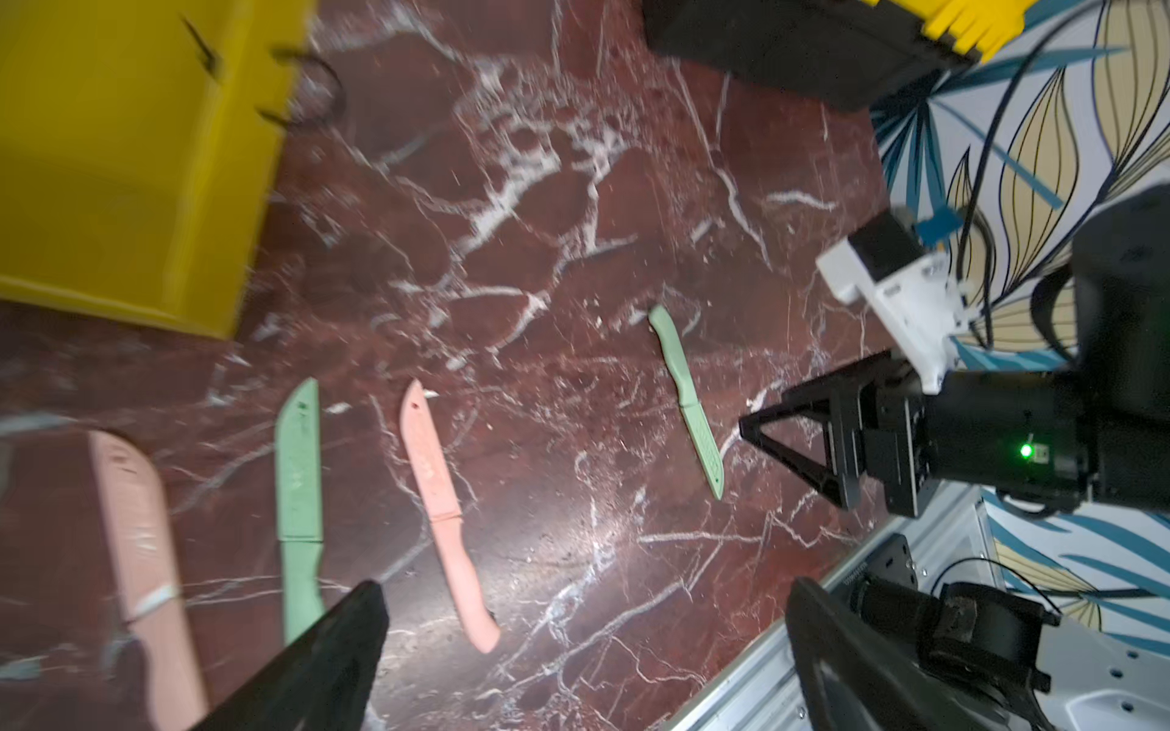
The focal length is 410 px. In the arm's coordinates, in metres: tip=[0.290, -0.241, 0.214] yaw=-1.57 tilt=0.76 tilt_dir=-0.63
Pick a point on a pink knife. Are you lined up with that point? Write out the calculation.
Pink knife: pixel (424, 450)
Where the gripper would land, going straight down: (437, 481)
Gap right in the image: about -0.009 m
Gap up in the image: about 0.018 m
Image right, in the arm's axes = (cos(yaw), sin(yaw)) = (cos(-1.57), sin(-1.57)) = (0.001, -1.000)
Image up, in the arm's axes = (-sin(yaw), cos(yaw)) = (1.000, 0.001)
Move = gap right * image right + gap up * image up = -0.009 * (0.001, -1.000) + 0.018 * (1.000, 0.001) = (0.018, 0.009) m
Target = tip + move = (0.290, -0.241) + (0.018, 0.009) = (0.308, -0.232) m
Distance to move = sqrt(0.018^2 + 0.009^2) = 0.02012 m
Lined up (within 0.02 m)? 0.02012 >= 0.02, so no
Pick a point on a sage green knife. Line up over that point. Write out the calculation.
Sage green knife: pixel (660, 318)
Where the gripper would land, going straight down: (437, 481)
Gap right in the image: about 0.175 m
Gap up in the image: about 0.117 m
Image right, in the arm's axes = (cos(yaw), sin(yaw)) = (cos(-1.57), sin(-1.57)) = (0.001, -1.000)
Image up, in the arm's axes = (-sin(yaw), cos(yaw)) = (1.000, 0.001)
Move = gap right * image right + gap up * image up = 0.175 * (0.001, -1.000) + 0.117 * (1.000, 0.001) = (0.117, -0.175) m
Target = tip + move = (0.290, -0.241) + (0.117, -0.175) = (0.407, -0.416) m
Distance to move = sqrt(0.117^2 + (-0.175)^2) = 0.211 m
Lined up before the move (within 0.02 m)? 0.211 >= 0.02, so no
